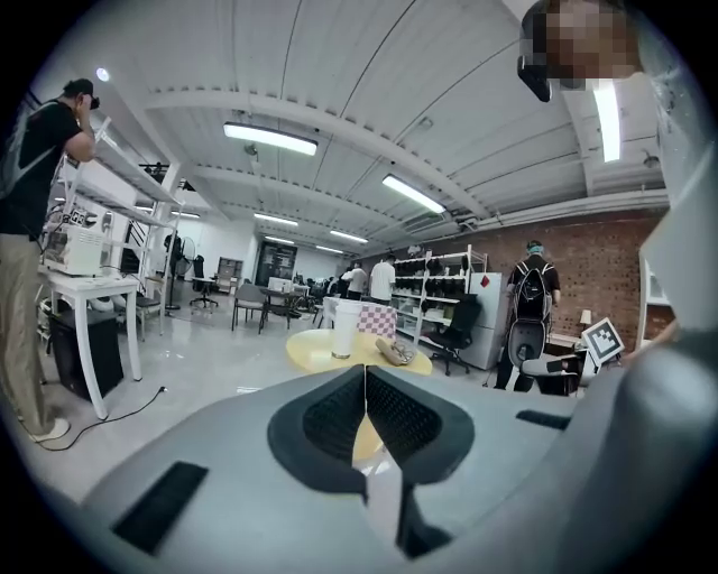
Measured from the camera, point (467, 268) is 260cm away.
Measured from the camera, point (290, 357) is 49cm away.
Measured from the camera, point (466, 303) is 242cm away.
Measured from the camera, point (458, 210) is 313cm away.
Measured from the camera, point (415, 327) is 356cm away.
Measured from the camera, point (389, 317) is 216cm away.
